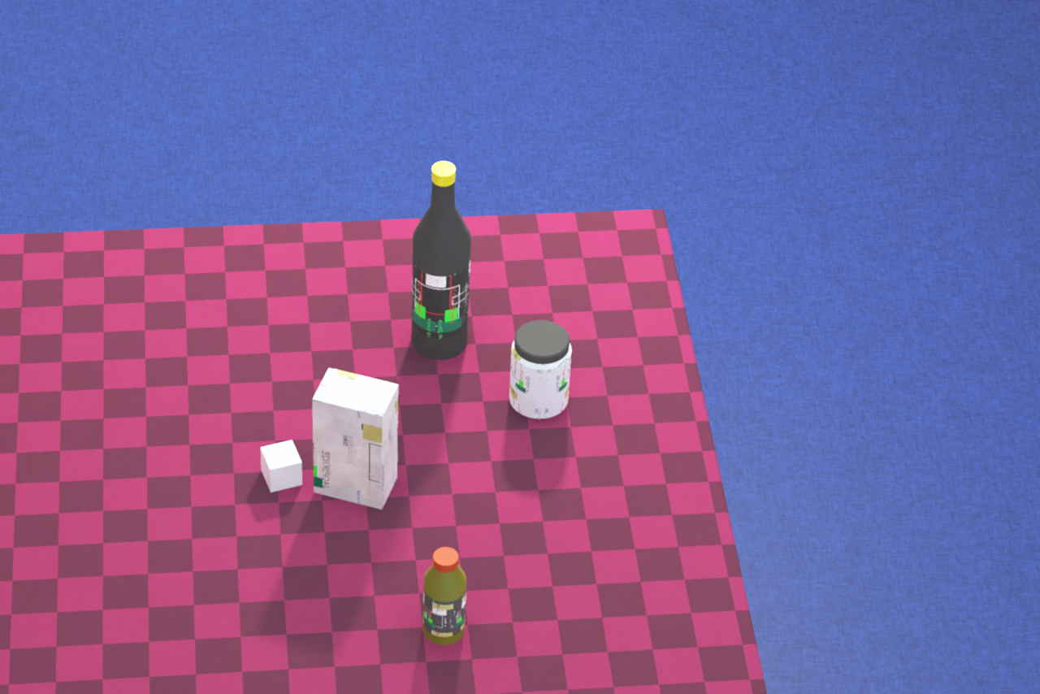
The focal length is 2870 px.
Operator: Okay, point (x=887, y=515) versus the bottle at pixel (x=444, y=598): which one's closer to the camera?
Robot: bottle at pixel (x=444, y=598)
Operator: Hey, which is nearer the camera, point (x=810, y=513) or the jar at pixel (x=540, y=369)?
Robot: jar at pixel (x=540, y=369)
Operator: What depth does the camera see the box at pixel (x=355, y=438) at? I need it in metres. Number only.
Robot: 3.56
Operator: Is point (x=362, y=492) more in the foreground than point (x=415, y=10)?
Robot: yes
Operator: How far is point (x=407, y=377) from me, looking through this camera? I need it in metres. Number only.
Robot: 3.82
